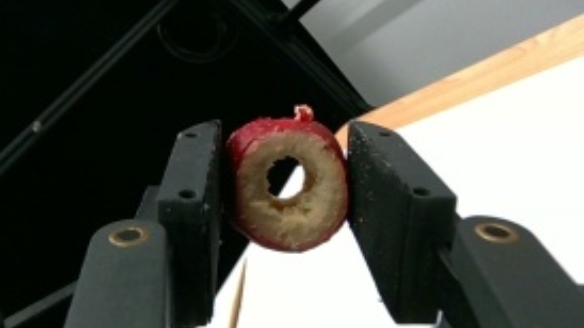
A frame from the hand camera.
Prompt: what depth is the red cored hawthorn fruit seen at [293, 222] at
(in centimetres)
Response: 11.0

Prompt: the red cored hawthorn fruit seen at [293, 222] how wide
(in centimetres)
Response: 2.6

